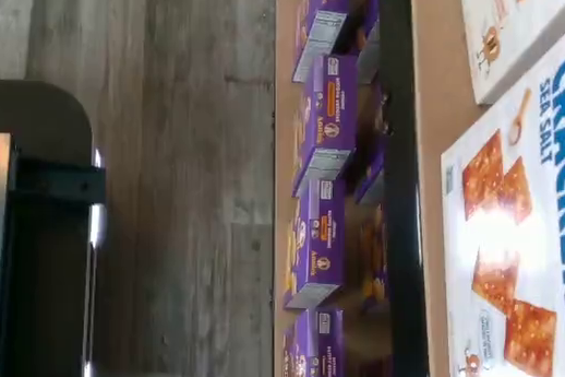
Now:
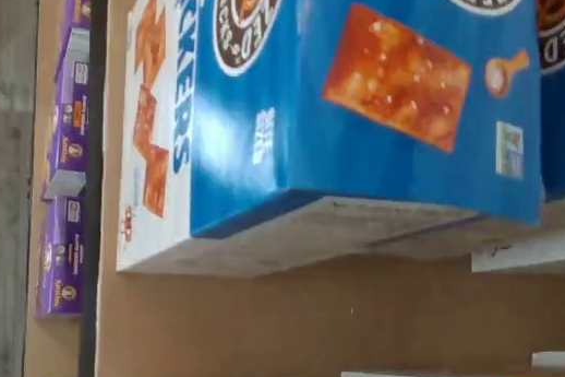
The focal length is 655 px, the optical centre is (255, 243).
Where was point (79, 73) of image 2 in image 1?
[324, 191]
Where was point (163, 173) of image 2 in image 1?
[545, 334]
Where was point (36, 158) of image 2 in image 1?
[277, 269]
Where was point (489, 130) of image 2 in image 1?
out of view
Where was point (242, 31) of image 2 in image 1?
out of view
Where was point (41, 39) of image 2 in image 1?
[278, 159]
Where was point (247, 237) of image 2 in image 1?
out of view
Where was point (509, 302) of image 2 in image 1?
out of view
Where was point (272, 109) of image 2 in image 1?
out of view
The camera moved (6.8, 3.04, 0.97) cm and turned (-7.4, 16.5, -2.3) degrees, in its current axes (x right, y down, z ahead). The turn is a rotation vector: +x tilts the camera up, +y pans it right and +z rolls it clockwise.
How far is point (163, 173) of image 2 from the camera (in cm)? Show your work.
Same point in image 1: (545, 334)
Lens distortion: small
Without the rotation = (545, 334) rotated by (7.4, -16.5, 2.3) degrees = (336, 252)
Parallax in x = 336 - 163 = 173 px
Pixels from centre = 336 - 255 = 81 px
Depth = (focal length * move right - pixels from centre * move ahead) / parallax = (655 * 6.8 - 81 * 0.97) / 173 = (4454 - 78.57) / 173 = 4375.43 / 173 = 25.3 cm
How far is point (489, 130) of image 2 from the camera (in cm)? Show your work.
Same point in image 1: out of view, so can't triangulate
Estimated depth ≈ 16.0 cm
